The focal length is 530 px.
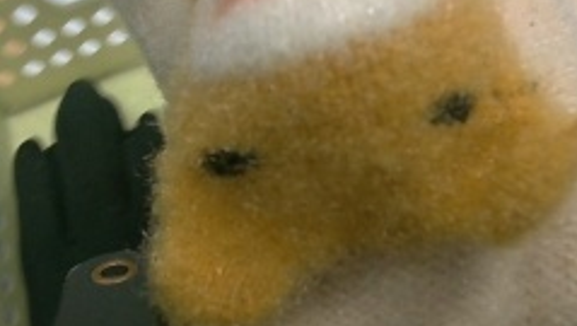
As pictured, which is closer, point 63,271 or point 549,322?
point 549,322

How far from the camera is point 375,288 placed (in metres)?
0.061

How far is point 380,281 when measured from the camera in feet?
0.201

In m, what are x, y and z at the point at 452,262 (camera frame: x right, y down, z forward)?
(0.019, 0.012, 0.060)

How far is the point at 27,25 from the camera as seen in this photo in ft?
0.814

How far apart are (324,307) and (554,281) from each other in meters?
0.028

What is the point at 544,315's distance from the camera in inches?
2.40

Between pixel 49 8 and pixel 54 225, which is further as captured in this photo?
pixel 49 8

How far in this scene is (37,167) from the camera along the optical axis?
0.765 ft

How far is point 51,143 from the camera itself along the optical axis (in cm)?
27.2

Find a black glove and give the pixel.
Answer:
(76, 189)

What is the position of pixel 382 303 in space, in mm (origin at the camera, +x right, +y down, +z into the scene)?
(11, 17, 61)

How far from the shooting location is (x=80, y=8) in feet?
0.818

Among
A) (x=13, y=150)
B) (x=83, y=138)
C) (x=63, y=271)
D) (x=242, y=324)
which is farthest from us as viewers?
(x=13, y=150)

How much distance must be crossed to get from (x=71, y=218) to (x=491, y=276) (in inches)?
7.73

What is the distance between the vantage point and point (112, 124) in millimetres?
247
